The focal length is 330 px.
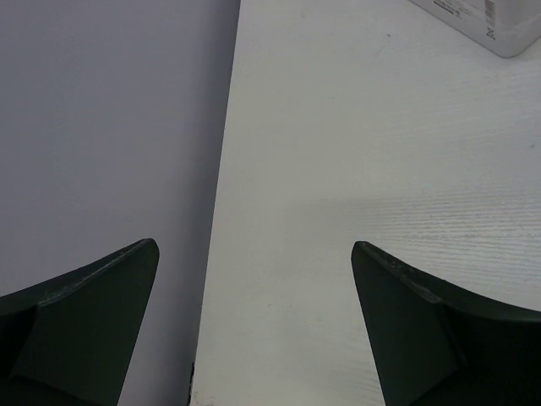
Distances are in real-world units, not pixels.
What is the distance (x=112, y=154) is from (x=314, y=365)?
27.0 centimetres

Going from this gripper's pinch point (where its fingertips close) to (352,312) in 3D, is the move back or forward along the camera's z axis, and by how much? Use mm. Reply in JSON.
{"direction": "forward", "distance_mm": 116}

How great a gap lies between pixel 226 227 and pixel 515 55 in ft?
0.942

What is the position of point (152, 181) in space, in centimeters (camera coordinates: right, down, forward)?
(-12.5, -2.9, 36.0)

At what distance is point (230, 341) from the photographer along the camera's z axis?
0.331 m

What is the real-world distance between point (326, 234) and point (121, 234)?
7.92 inches

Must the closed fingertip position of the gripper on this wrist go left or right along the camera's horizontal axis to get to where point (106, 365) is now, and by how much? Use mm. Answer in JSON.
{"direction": "left", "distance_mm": 45}

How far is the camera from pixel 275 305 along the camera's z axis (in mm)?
307

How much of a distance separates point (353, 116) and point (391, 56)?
59 mm

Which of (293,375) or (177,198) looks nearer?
(293,375)

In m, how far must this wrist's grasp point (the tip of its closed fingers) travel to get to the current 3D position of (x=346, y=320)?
0.155

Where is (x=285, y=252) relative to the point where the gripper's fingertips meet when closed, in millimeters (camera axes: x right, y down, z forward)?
(23, 25, 162)

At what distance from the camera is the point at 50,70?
0.914ft

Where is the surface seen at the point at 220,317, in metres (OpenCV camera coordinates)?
(-0.049, 0.114, 0.344)

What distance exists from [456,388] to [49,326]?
9.3 cm

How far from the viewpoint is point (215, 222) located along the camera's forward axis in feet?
1.224

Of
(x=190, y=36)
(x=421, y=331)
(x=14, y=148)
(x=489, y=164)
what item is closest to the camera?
(x=421, y=331)

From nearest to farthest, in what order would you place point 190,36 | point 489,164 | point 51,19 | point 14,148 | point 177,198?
point 489,164 < point 14,148 < point 51,19 < point 177,198 < point 190,36

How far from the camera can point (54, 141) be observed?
280mm

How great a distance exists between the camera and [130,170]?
338 millimetres

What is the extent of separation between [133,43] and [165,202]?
0.561 feet

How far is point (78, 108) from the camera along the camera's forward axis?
0.297 meters

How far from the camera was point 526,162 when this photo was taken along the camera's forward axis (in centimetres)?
21.6

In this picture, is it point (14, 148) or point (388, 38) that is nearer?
point (14, 148)

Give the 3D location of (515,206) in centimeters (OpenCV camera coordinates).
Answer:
(16.3, -0.1, 21.5)

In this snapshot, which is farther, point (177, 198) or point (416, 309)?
point (177, 198)

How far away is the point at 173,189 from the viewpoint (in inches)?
15.03
